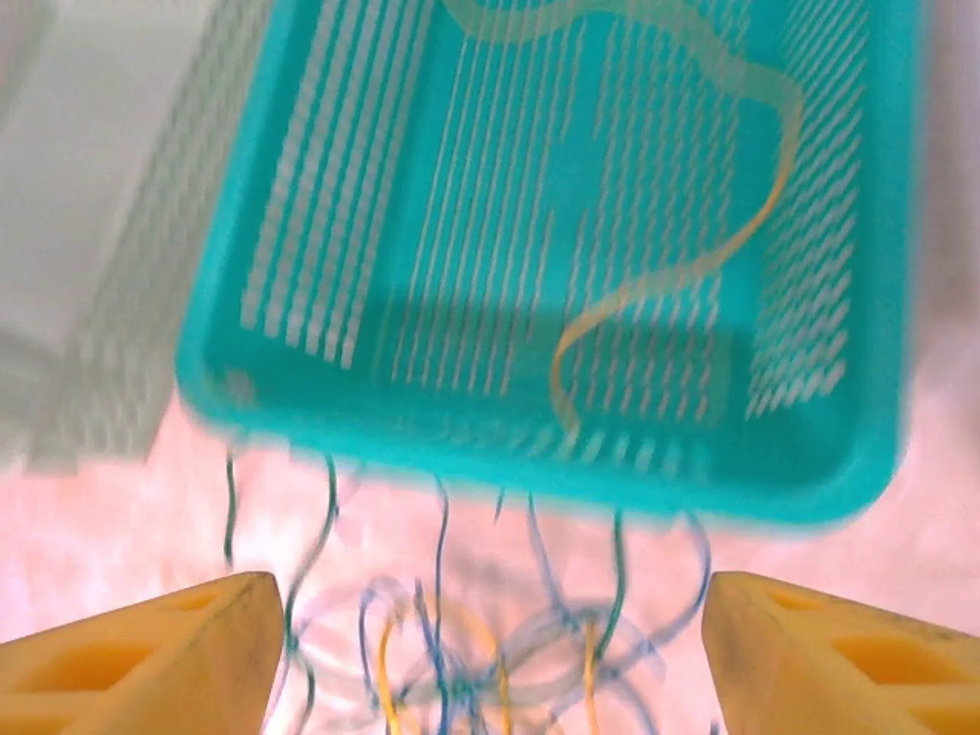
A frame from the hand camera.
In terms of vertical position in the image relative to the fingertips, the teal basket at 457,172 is further up.
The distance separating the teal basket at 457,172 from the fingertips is 30.0 centimetres.
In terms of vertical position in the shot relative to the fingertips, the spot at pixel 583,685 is further down.
